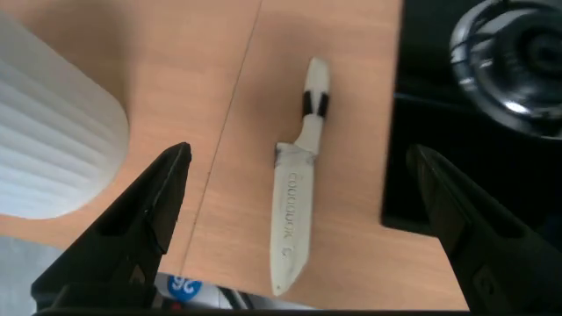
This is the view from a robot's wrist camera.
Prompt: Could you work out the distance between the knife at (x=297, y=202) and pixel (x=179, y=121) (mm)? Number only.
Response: 175

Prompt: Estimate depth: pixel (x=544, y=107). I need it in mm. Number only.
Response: 351

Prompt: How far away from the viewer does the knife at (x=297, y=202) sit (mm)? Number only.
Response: 310

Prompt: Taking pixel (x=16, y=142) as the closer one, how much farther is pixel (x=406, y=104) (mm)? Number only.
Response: 150

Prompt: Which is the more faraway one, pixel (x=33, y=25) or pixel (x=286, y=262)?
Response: pixel (x=33, y=25)

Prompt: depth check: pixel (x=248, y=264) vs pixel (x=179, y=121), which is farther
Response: pixel (x=179, y=121)

